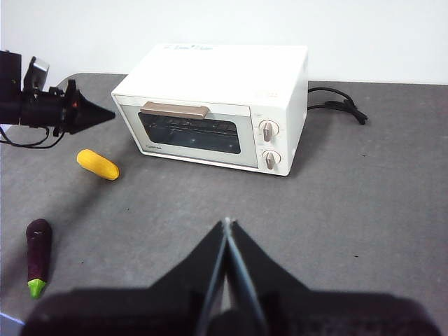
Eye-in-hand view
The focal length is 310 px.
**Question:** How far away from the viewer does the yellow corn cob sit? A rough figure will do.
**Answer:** 749mm

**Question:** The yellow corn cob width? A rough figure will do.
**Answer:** 40mm

